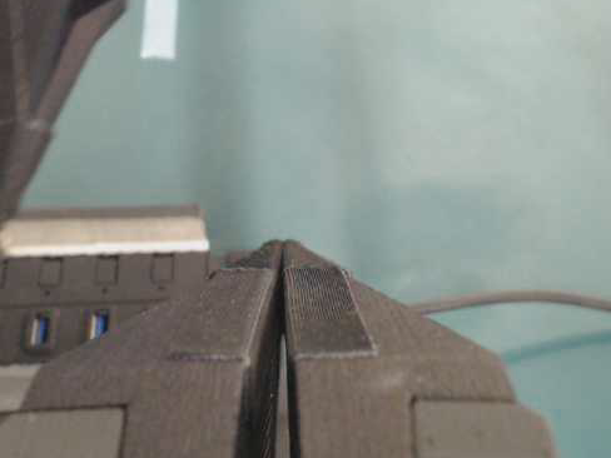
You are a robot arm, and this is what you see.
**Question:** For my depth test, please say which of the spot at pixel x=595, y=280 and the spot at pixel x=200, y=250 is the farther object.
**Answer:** Between the spot at pixel x=200, y=250 and the spot at pixel x=595, y=280, the one that lies farther from the camera is the spot at pixel x=595, y=280.

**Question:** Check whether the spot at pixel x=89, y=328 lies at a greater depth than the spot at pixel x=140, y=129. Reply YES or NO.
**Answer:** NO

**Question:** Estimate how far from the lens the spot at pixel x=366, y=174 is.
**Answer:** From the lens, the spot at pixel x=366, y=174 is about 16.2 inches away.

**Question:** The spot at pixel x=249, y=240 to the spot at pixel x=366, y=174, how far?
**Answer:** Between the spot at pixel x=249, y=240 and the spot at pixel x=366, y=174, the distance is 2.9 inches.

